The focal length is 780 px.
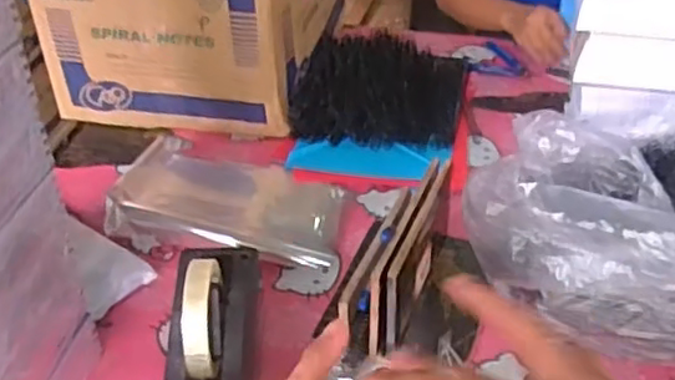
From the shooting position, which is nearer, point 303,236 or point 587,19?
point 587,19

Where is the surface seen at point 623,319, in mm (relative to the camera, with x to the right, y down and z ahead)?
(270, 123, 724)

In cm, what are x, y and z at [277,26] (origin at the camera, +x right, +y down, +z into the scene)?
(-7.8, -21.3, 101.1)

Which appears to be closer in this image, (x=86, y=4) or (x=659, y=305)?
(x=659, y=305)

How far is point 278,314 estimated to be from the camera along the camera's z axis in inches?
32.76

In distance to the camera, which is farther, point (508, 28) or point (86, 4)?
point (508, 28)

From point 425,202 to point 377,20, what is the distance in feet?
6.229

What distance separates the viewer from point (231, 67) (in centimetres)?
104.2

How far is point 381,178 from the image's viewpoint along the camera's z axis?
40.21 inches

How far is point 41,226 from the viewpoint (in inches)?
25.66

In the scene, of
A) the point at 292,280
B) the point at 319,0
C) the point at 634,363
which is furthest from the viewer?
the point at 319,0

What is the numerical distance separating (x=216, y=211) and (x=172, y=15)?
26.9cm

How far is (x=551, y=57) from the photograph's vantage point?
1.233 metres

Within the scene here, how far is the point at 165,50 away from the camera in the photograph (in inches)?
41.83

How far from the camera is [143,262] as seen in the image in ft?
2.892

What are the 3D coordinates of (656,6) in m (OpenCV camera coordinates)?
(0.342, -0.196, 0.809)

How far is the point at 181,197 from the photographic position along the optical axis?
1042 mm

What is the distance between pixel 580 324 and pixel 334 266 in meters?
0.280

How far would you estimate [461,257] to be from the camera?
0.896 meters

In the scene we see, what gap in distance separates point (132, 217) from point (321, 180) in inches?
9.73

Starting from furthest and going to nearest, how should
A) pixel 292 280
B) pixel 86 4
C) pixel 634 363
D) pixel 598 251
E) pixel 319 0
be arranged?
pixel 319 0 > pixel 86 4 > pixel 292 280 > pixel 634 363 > pixel 598 251

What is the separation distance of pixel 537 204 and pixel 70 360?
1.486ft

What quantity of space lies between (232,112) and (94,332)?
0.415 meters
